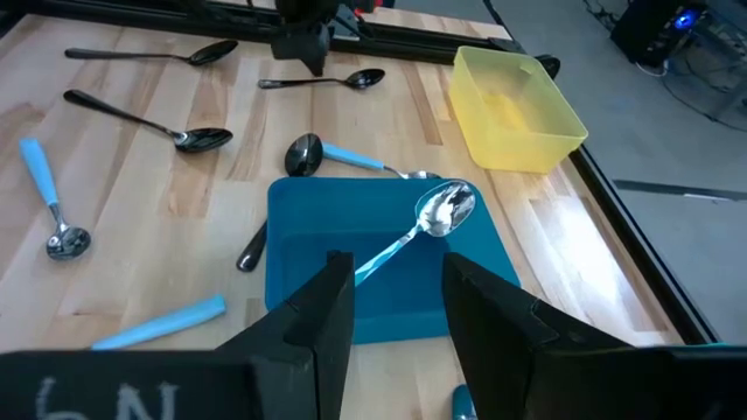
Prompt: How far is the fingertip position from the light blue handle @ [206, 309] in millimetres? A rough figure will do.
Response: 229mm.

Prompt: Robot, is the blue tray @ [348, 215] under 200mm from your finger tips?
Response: No.

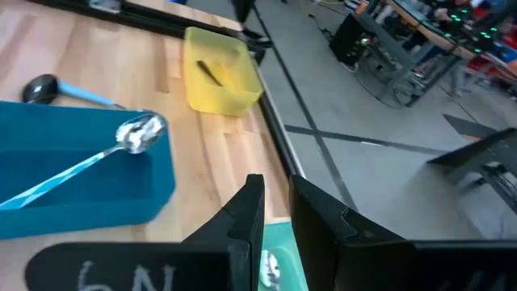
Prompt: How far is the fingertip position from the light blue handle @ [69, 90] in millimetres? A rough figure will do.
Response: 400mm.

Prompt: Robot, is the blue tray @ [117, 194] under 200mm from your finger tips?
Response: No.

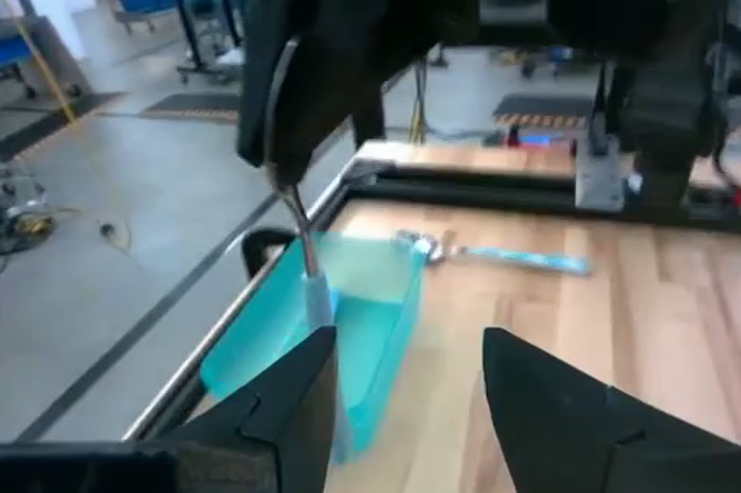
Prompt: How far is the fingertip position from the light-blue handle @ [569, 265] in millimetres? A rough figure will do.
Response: 409mm.

